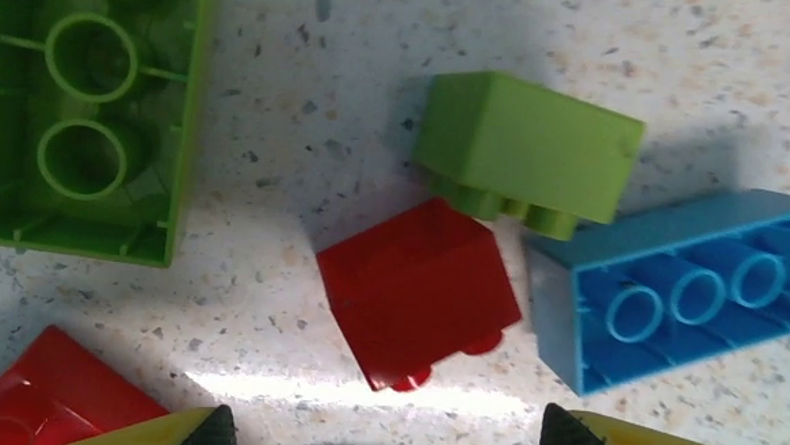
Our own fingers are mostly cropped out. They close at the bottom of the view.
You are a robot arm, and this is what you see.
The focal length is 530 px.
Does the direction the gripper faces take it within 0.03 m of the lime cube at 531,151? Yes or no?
No
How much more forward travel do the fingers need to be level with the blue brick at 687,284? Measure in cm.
About 3.6 cm, forward only.
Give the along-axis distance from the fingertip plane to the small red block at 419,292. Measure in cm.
About 1.1 cm along the axis.
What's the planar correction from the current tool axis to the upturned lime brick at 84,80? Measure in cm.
Go 5.2 cm left and 5.7 cm up.
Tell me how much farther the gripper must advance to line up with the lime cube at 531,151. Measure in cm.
Around 1.9 cm forward.
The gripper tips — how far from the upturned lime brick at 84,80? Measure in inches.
I'd put it at 3.2 in.
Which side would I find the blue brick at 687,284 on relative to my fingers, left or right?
Going by the photo, right.
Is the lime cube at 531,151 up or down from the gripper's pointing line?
You'd move up.
